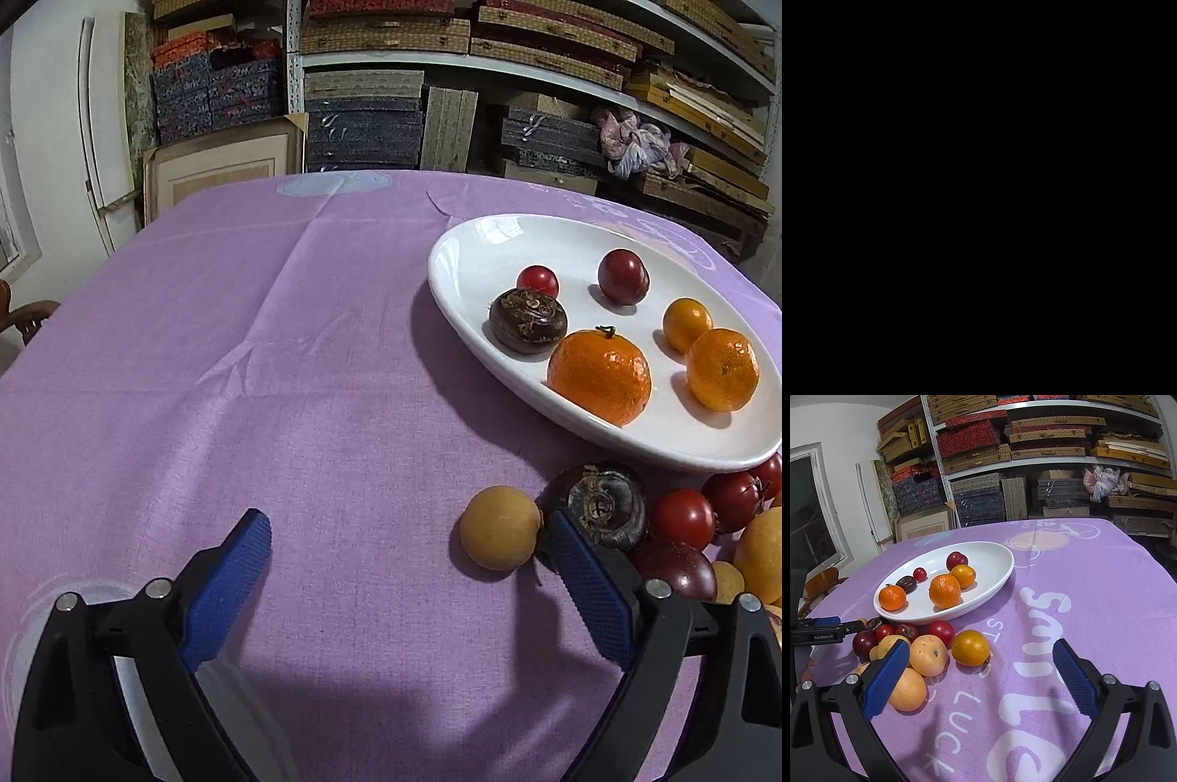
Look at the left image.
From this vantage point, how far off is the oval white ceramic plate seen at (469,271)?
I'd say 0.229 m.
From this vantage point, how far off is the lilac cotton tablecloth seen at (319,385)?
I'd say 0.182 m.
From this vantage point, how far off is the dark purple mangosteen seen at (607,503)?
I'd say 0.113 m.
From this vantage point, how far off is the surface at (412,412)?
I'd say 0.170 m.
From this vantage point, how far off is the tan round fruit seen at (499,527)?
I'd say 0.106 m.
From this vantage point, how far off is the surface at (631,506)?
I'd say 0.109 m.
